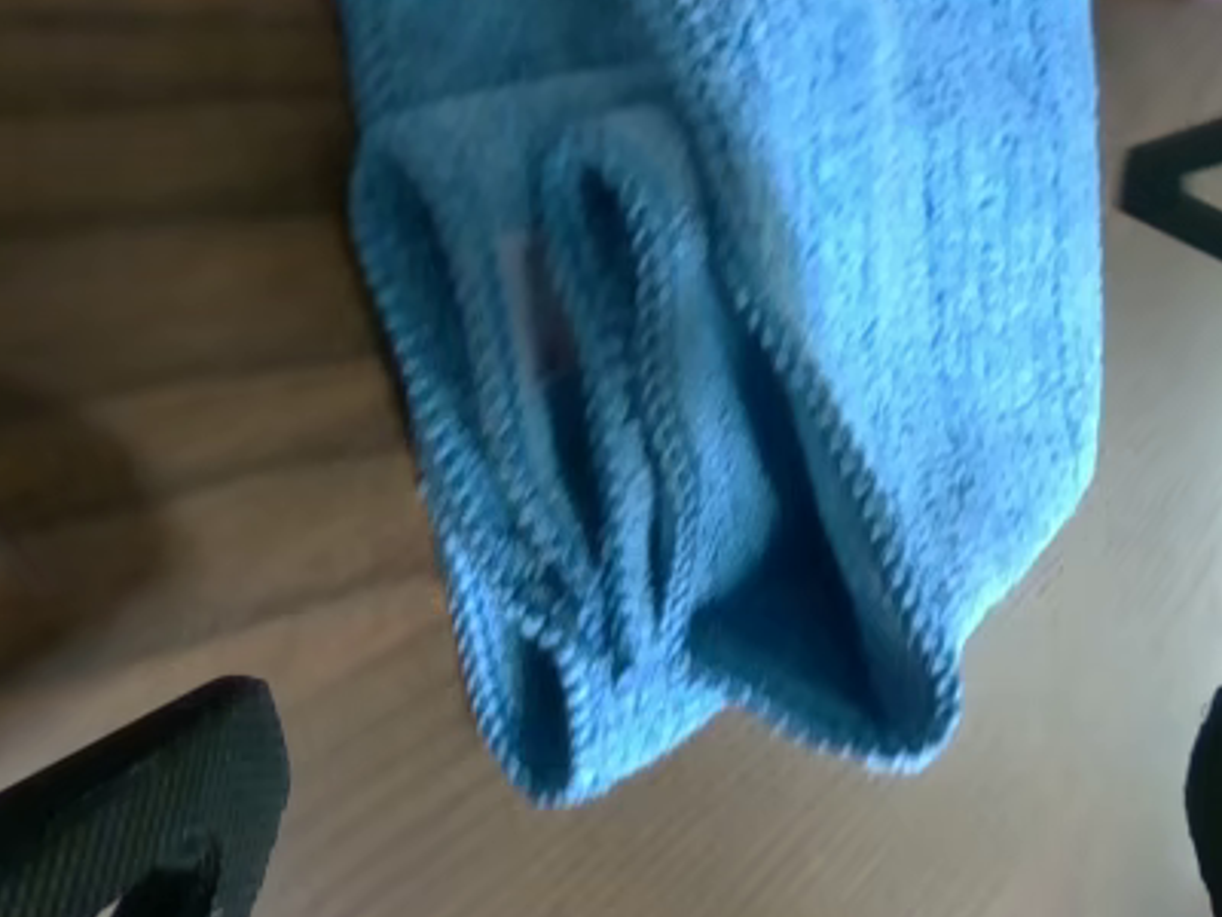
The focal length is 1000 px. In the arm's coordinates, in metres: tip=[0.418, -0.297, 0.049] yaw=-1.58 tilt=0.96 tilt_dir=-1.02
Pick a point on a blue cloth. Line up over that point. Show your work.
Blue cloth: pixel (725, 209)
Where the gripper would land: (389, 633)
Gap right in the picture ≈ 0.020 m
Gap up in the picture ≈ 0.055 m
Picture right, in the arm's axes = (cos(yaw), sin(yaw)) = (cos(-1.58), sin(-1.58)) = (-0.009, -1.000)
Picture up, in the arm's axes = (-sin(yaw), cos(yaw)) = (1.000, -0.009)
Move = gap right · picture right + gap up · picture up = 0.020 · (-0.009, -1.000) + 0.055 · (1.000, -0.009) = (0.055, -0.020) m
Target = tip + move = (0.418, -0.297) + (0.055, -0.020) = (0.473, -0.317) m
Distance to move = √(0.055² + (-0.020)²) = 0.059 m
Lined up to begin with (within 0.02 m)? 0.059 ≥ 0.02, so no
